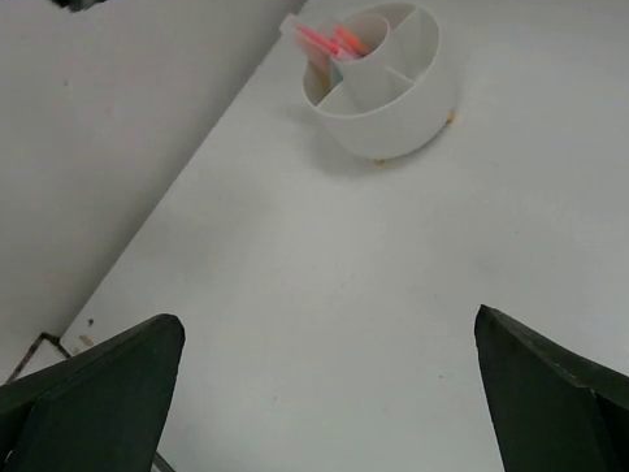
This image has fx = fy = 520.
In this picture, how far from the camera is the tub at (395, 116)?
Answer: 19.0 inches.
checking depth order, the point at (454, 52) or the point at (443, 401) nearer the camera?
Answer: The point at (443, 401).
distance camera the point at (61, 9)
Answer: 23.0 inches.
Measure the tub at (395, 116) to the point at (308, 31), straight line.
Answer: 4.7 inches.
